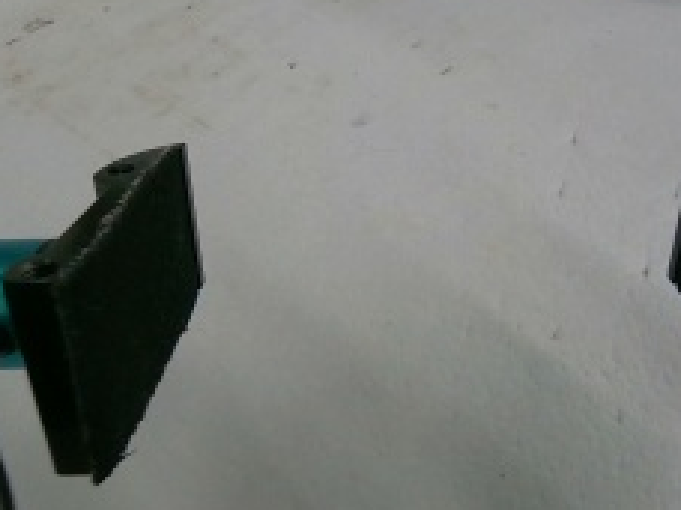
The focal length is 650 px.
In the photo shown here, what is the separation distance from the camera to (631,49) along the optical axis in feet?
0.61

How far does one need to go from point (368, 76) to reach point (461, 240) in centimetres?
6.3

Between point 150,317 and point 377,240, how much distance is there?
0.07m

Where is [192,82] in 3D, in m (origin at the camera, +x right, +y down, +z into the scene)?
(-0.041, -0.049, 0.184)

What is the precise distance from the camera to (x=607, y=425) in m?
0.12

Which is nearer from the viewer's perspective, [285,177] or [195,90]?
[285,177]

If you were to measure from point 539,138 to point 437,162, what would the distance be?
28 mm

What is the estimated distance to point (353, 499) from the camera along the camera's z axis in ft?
0.37

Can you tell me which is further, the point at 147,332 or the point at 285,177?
the point at 285,177

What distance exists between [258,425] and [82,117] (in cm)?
10.2

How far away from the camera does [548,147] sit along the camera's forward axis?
0.531 feet

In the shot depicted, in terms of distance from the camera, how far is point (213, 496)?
115mm

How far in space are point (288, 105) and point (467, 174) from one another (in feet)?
0.17

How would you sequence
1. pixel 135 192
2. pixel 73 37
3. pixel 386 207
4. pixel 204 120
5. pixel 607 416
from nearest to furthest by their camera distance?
pixel 135 192
pixel 607 416
pixel 386 207
pixel 204 120
pixel 73 37

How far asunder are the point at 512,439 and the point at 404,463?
0.066 ft

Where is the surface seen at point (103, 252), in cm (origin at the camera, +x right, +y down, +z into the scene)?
(-2.8, 0.0, 7.8)

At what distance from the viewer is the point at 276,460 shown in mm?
118

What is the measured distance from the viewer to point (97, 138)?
17.1 cm

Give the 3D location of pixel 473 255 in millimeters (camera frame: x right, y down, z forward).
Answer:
(30, 0, 143)

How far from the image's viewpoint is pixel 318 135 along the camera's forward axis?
6.62 inches

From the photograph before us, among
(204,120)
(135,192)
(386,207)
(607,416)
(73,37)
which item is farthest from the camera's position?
(73,37)

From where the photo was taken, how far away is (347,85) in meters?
0.18
